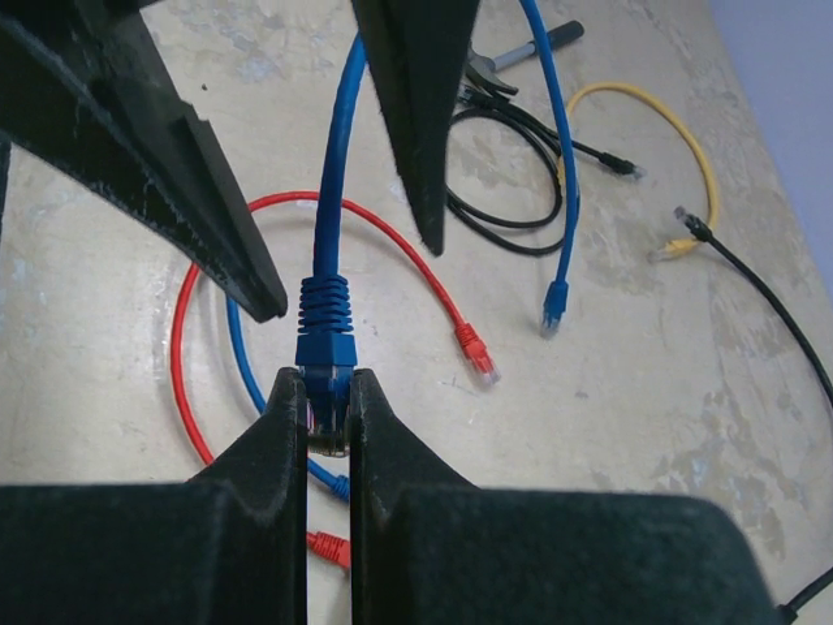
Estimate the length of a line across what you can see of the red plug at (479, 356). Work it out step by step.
Physical size ≈ 4.5 cm
Opposite edges: (458, 325), (496, 381)
Size in the image = √((496 - 458)² + (381 - 325)²) = 68 px
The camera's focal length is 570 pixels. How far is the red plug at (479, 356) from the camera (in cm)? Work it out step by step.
Depth = focal length × physical size / size in the image = 570 × 4.5 / 68 = 37.7 cm
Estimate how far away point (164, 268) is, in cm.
33.0
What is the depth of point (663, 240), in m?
0.49
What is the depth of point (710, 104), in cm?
59.1
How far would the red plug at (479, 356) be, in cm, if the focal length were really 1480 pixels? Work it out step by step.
Depth = focal length × physical size / size in the image = 1480 × 4.5 / 68 = 97.9 cm
